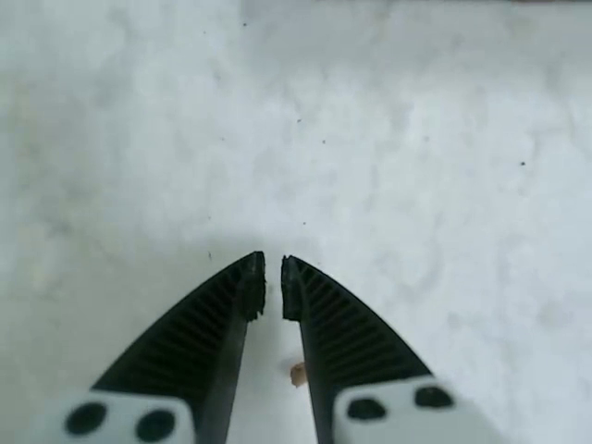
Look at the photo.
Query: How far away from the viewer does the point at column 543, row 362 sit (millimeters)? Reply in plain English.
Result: From where the picture was taken, the point at column 543, row 362 is about 125 millimeters away.
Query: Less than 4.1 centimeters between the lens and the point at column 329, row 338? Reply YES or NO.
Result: NO
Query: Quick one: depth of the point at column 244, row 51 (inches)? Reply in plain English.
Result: Seen from the camera, the point at column 244, row 51 lies at a depth of 5.6 inches.
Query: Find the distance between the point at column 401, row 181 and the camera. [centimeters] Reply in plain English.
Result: The point at column 401, row 181 has a depth from the camera of 13.4 centimeters.
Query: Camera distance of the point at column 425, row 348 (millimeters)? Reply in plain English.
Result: In camera coordinates, the point at column 425, row 348 has a depth of 127 millimeters.
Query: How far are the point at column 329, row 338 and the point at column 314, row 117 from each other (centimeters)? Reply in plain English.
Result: The vector from the point at column 329, row 338 to the point at column 314, row 117 has a length of 7.3 centimeters.
